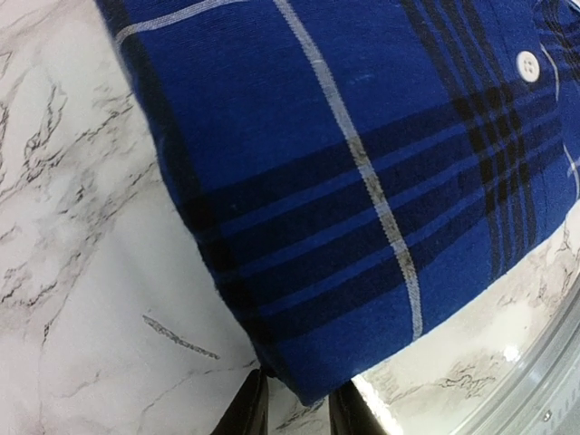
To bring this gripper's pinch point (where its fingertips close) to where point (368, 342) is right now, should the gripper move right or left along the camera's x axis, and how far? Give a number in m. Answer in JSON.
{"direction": "right", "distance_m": 0.017}

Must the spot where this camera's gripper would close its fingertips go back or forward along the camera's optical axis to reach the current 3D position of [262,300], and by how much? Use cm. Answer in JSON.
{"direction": "back", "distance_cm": 2.7}

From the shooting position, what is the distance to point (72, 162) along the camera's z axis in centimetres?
8.2

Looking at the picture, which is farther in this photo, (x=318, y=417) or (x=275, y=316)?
(x=318, y=417)

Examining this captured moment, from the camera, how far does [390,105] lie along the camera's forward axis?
0.072 meters

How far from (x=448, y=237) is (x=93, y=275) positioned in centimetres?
10.9

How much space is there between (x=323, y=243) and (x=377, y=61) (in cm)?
5.0

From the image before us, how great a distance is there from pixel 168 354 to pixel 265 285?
52mm

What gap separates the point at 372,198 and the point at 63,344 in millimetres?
111

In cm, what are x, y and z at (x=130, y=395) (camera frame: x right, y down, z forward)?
(-5.8, 6.1, 8.5)

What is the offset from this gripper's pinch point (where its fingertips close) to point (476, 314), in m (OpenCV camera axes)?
(0.080, -0.013, 0.024)

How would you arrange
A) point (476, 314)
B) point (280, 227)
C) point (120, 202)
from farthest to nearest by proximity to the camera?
point (476, 314) > point (120, 202) > point (280, 227)

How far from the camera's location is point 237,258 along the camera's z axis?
0.065m

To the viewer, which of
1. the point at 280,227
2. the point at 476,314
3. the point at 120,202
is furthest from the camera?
the point at 476,314

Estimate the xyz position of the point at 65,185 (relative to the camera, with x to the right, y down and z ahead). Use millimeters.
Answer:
(-77, -13, 82)

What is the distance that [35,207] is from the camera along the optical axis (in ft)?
0.258

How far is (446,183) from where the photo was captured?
0.076 m

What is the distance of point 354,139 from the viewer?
0.070 meters

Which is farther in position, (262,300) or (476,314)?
(476,314)

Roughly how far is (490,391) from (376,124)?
150 millimetres

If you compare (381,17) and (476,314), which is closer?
(381,17)

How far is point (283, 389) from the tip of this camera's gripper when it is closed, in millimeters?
9

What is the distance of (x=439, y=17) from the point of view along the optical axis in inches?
2.92

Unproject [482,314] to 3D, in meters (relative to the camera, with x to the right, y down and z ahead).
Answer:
(0.086, 0.042, 0.118)

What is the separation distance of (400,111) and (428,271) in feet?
0.139

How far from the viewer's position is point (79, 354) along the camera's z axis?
8.2 cm

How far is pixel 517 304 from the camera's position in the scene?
0.124 meters
